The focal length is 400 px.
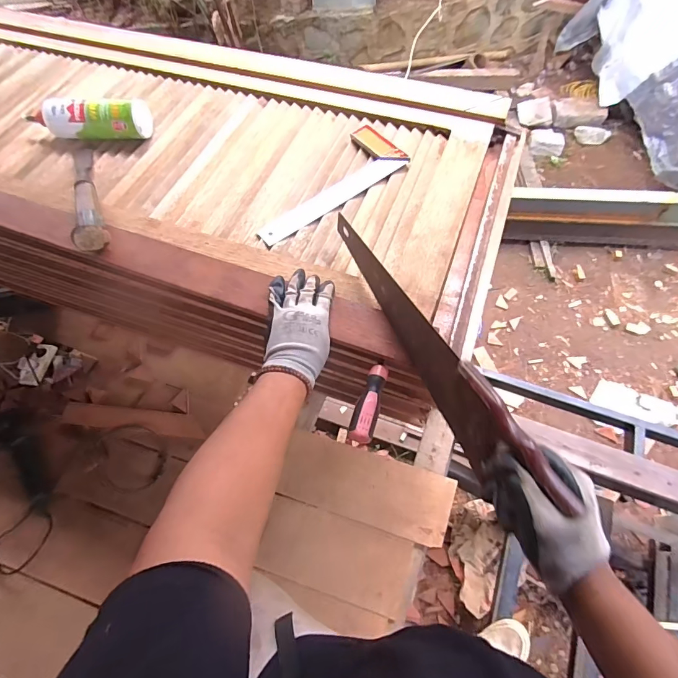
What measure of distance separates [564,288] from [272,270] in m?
2.006

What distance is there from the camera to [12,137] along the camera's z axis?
78.9cm

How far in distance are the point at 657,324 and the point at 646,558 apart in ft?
3.780

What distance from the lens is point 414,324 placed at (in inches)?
18.57

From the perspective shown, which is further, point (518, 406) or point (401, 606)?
point (518, 406)

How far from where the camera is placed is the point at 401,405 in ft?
2.391

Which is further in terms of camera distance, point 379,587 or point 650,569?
point 650,569

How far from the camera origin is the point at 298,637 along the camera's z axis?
471 millimetres

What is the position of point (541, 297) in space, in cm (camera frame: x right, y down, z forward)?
(106.8, -22.1, 210.2)

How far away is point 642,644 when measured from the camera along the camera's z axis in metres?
0.303

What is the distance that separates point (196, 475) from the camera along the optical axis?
31.1 cm

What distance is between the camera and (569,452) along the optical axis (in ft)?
3.676

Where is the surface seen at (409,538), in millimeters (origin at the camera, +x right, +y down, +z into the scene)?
(182, 518, 1033)

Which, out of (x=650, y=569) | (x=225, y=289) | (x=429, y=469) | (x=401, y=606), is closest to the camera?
(x=225, y=289)

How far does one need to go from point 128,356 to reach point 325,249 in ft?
3.228

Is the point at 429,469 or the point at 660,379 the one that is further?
the point at 660,379

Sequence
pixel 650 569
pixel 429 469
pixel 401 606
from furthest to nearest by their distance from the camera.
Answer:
pixel 650 569
pixel 429 469
pixel 401 606

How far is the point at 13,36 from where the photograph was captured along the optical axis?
0.979 m

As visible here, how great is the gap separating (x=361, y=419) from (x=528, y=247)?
2.088m

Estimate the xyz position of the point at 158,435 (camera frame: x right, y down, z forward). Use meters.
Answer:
(-0.542, 0.292, 1.200)

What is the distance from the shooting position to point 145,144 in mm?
761

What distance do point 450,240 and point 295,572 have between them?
90.3cm

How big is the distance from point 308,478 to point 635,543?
1.379m
